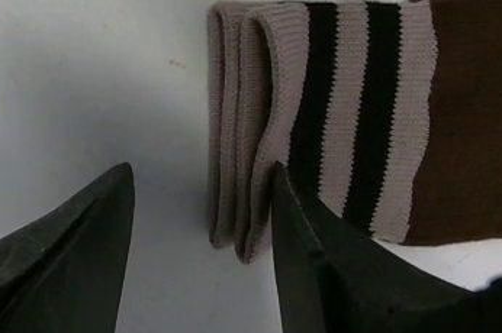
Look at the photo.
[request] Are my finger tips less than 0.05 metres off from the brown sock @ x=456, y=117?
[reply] No
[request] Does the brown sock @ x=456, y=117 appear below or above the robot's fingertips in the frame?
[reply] Above
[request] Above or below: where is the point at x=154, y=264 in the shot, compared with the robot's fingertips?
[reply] Below
